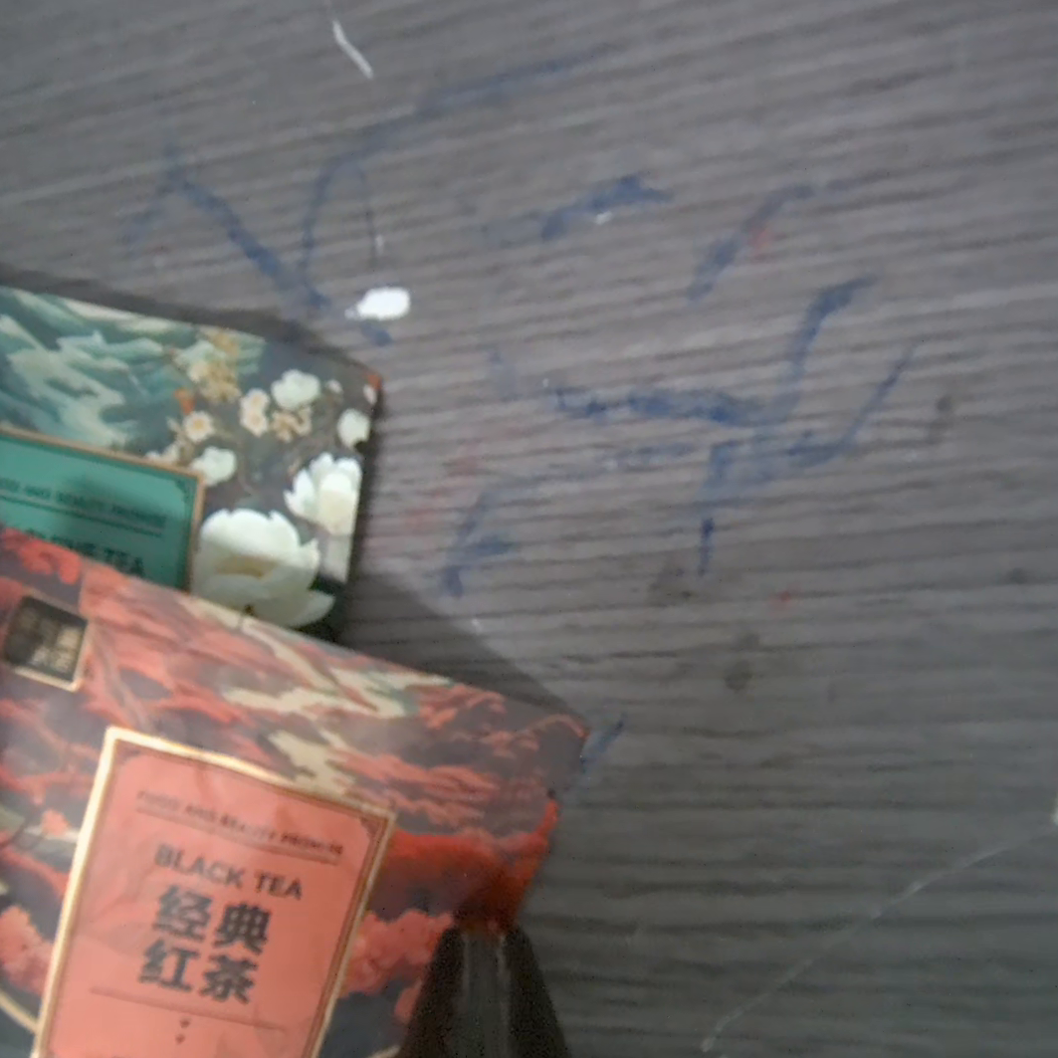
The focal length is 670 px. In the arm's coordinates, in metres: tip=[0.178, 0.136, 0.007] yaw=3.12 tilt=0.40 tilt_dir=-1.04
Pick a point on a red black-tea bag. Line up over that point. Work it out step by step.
Red black-tea bag: at (206, 909)
Where the gripper would land: (508, 959)
Error right in the image ≈ -0.033 m
Error up in the image ≈ 0.014 m
Image right, in the arm's axes = (cos(yaw), sin(yaw)) = (cos(3.12), sin(3.12)) = (-1.000, 0.022)
Image up, in the arm's axes = (-sin(yaw), cos(yaw)) = (-0.022, -1.000)
Move = error right · image right + error up · image up = -0.033 · (-1.000, 0.022) + 0.014 · (-0.022, -1.000) = (0.033, -0.015) m
Goal = tip + move = (0.178, 0.136) + (0.033, -0.015) = (0.211, 0.121) m
Length of the move = √(0.033² + (-0.015)²) = 0.036 m
Already lined up (within 0.02 m)? 0.036 ≥ 0.02, so no
